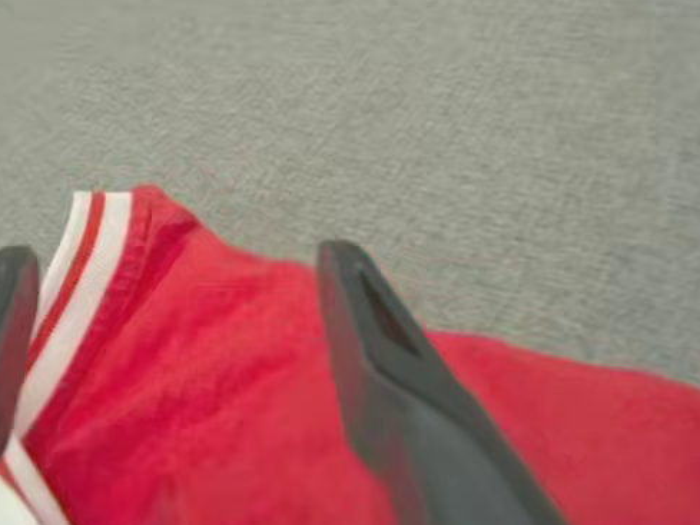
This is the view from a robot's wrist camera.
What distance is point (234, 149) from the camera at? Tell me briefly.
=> Close to 22.9 centimeters.
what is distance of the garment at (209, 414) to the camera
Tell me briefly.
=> About 15.3 centimeters from the camera.
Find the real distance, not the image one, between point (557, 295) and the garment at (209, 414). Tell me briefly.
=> About 8.3 centimeters, straight-line.
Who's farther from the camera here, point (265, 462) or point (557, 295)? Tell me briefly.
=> Point (557, 295).
